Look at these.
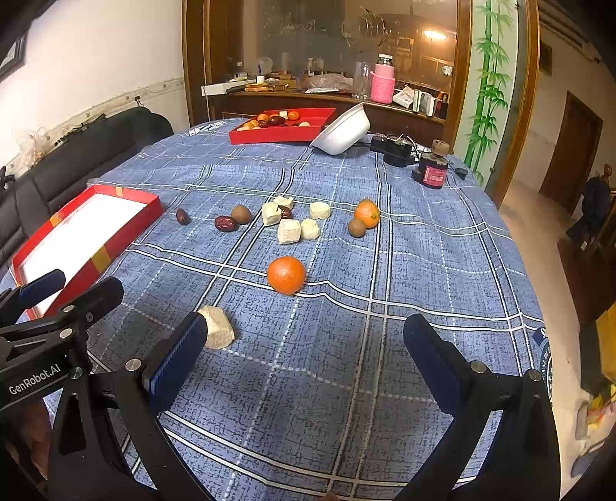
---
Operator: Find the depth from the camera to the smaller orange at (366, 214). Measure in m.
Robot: roughly 0.271 meters
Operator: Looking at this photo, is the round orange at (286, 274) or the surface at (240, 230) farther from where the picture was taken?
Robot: the surface at (240, 230)
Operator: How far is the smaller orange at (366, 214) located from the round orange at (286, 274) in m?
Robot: roughly 0.132 meters
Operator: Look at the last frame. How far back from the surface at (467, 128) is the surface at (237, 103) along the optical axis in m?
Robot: roughly 0.313 meters
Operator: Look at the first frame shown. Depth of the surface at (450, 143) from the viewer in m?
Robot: roughly 0.623 meters
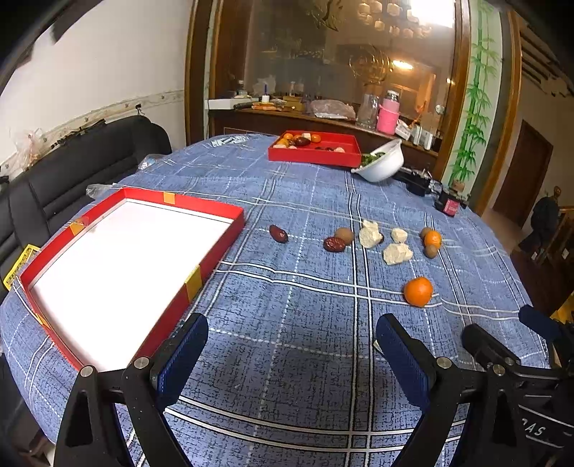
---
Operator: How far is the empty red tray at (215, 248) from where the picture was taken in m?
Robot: roughly 0.225 meters
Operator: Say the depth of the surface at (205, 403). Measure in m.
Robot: roughly 0.127 meters
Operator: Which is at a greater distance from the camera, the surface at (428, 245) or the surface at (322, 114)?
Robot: the surface at (322, 114)
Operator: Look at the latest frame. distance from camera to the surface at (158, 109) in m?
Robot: roughly 1.080 meters
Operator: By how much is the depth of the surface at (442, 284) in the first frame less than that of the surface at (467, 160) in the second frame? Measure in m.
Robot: 0.460 meters
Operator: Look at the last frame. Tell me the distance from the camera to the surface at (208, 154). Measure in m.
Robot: roughly 0.519 meters
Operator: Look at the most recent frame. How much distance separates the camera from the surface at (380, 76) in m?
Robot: roughly 0.684 meters
